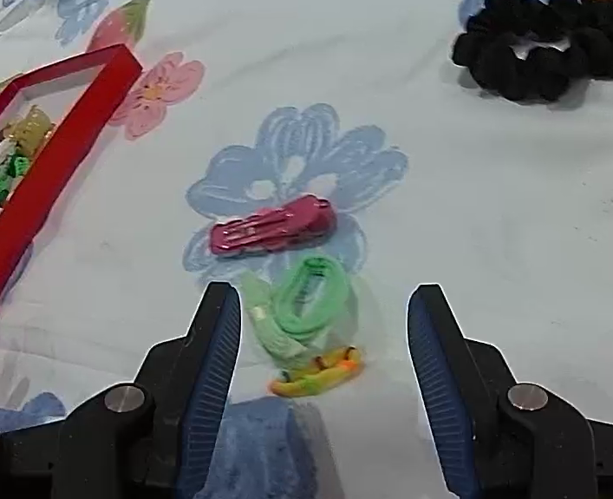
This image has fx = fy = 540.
<question>Tell which is farther away: the spot at (359, 128) or the spot at (205, 112).</question>
<answer>The spot at (205, 112) is deeper.</answer>
<question>I'm trying to tell which is farther from the camera, the spot at (607, 30) or the spot at (169, 120).</question>
<answer>The spot at (169, 120) is the more distant one.</answer>
<question>600 mm: is the spot at (229, 248) farther than that from the camera? (Y/N)</question>
<answer>N</answer>
<question>What's the distance to the spot at (583, 92) from the camera position?</question>
<answer>It's about 192 mm away.</answer>
<question>Depth reading at the spot at (28, 491)?</question>
<answer>Estimated at 72 mm.</answer>
<question>How far off is the spot at (607, 30) from the spot at (583, 92)?</question>
<answer>Just about 28 mm.</answer>
